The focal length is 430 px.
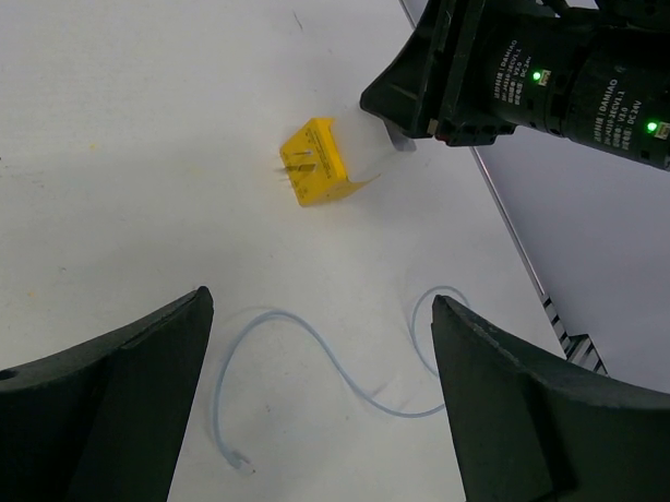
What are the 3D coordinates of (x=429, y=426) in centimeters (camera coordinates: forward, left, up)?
(40.7, -9.0, -16.8)

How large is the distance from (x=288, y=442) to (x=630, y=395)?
288 mm

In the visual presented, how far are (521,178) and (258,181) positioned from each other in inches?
18.62

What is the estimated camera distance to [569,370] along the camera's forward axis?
0.083 metres

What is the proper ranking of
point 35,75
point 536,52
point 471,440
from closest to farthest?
point 471,440 → point 536,52 → point 35,75

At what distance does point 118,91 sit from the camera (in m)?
0.321

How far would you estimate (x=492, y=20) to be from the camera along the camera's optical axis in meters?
0.224

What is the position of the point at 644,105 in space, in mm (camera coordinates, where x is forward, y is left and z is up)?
(179, -132, 62)

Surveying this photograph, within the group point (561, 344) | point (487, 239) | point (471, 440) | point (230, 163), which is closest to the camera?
point (471, 440)

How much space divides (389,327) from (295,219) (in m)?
0.138

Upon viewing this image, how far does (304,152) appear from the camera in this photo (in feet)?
1.216

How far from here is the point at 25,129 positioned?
27.2cm

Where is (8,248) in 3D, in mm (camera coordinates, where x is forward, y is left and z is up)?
(247, 190, 2)

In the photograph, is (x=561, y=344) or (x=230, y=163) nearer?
(x=230, y=163)

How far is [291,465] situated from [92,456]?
261 mm

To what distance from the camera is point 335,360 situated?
0.363 meters

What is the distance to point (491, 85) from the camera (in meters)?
0.232

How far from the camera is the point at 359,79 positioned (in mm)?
518

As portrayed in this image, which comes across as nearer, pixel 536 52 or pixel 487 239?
pixel 536 52

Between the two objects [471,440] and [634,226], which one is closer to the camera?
[471,440]

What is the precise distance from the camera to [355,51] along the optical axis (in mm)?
530

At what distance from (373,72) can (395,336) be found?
1.097ft

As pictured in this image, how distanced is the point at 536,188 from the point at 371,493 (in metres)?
0.519
